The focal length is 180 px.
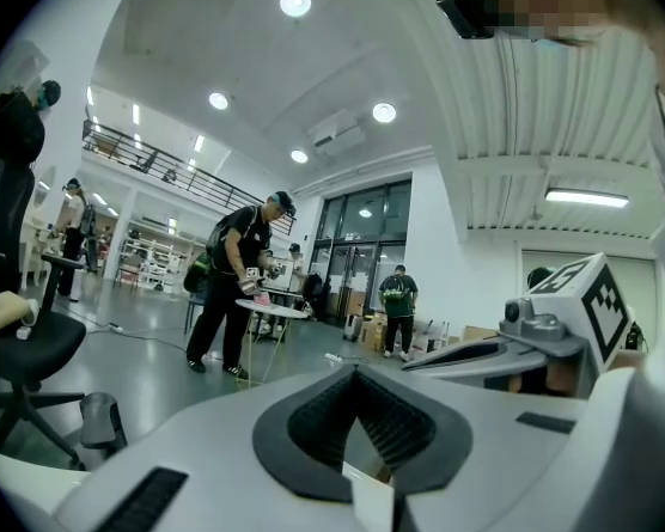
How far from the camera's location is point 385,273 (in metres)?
4.444

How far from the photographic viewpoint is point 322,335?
353.6 cm

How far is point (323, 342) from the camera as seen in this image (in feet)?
9.688

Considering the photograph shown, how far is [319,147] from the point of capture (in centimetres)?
480.7

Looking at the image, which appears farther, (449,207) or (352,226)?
(352,226)

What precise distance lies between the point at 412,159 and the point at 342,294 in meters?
4.127

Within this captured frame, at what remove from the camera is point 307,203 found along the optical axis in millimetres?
6679

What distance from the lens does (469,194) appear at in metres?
2.147

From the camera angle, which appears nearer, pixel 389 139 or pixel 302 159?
pixel 389 139

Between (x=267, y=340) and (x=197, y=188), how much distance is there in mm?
4819

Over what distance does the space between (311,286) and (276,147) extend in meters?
4.962

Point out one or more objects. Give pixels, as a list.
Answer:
- person [236, 291]

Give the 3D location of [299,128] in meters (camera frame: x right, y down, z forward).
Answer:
(-1.084, -4.258, 4.882)

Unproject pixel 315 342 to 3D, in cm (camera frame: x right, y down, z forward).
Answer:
(-30.4, 127.5, 287.1)

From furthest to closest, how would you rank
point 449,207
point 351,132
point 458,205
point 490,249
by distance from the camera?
point 351,132 > point 449,207 > point 490,249 > point 458,205

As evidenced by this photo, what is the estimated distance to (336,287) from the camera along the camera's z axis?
17.121 ft

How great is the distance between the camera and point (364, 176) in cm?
512.8

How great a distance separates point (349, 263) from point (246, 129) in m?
5.583
